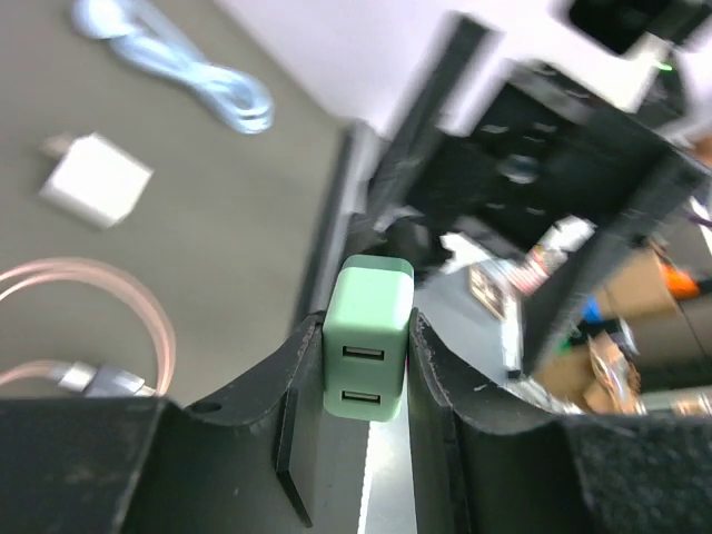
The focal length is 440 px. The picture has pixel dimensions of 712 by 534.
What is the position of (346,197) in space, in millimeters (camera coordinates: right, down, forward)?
(-23, -107, 662)

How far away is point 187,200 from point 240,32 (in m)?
0.29

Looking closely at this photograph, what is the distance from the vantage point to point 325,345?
0.411 feet

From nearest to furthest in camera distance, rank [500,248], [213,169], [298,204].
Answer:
[500,248] → [213,169] → [298,204]

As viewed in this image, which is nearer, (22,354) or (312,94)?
(22,354)

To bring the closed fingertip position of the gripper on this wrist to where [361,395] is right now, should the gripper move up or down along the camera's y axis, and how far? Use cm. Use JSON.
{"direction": "down", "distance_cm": 2.0}

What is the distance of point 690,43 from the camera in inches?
7.32

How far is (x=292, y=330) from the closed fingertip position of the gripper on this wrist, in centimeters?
37.2

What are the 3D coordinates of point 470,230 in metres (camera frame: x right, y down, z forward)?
(0.061, -0.021, 0.245)

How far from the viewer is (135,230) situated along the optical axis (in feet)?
1.30

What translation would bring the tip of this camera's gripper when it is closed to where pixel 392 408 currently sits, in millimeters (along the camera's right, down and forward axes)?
(8, 25, -15)

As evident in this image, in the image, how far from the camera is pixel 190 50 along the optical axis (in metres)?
0.47

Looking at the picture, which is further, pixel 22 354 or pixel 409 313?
pixel 22 354

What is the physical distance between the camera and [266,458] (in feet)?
0.19

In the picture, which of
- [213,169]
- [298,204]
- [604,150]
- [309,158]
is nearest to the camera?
[604,150]

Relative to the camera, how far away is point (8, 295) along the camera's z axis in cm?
31.0

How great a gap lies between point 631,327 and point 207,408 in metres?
4.73

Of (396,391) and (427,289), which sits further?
(427,289)

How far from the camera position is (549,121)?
0.21m

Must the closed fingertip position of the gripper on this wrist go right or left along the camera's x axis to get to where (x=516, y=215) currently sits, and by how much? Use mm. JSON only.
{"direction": "right", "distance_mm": 83}

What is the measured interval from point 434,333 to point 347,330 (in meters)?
0.02

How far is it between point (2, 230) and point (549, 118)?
37.6cm

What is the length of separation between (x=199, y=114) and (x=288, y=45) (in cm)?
24.2

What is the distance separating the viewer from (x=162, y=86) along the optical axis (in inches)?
18.33

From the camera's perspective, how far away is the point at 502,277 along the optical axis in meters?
1.05

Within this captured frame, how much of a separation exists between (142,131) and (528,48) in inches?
21.06

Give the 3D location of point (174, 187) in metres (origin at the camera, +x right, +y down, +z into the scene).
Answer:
(-0.191, -0.082, 0.440)
